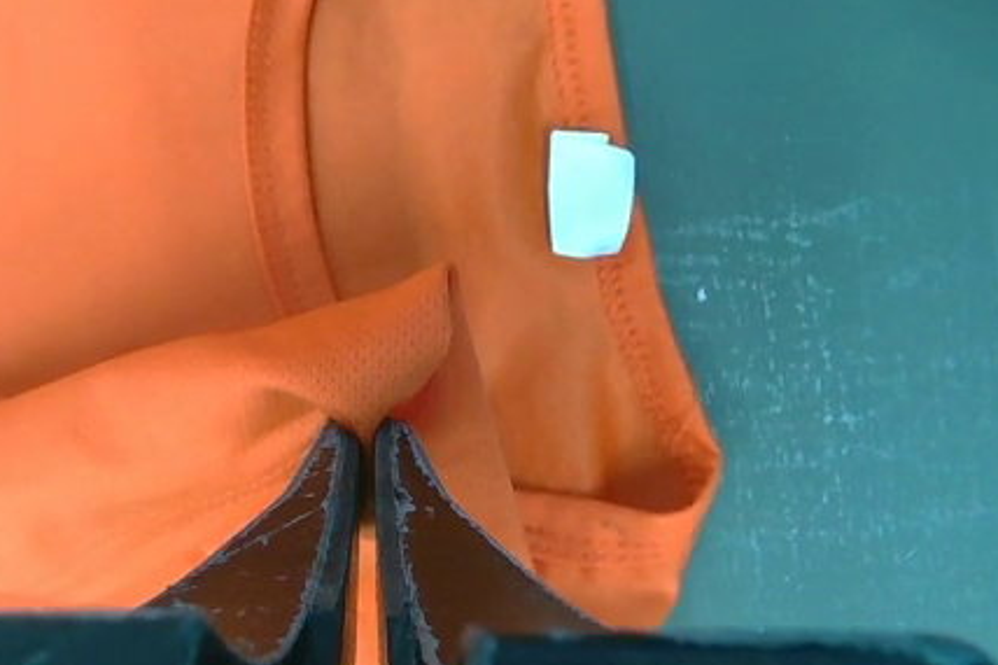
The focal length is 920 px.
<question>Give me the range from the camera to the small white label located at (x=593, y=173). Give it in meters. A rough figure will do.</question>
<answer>0.20 m.</answer>
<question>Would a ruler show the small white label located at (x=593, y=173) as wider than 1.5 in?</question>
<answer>No.</answer>
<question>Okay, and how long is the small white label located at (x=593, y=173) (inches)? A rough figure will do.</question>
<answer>1 in.</answer>
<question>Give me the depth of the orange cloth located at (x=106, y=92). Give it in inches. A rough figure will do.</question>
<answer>9 in.</answer>
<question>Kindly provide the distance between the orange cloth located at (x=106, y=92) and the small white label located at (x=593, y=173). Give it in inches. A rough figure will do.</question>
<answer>5 in.</answer>
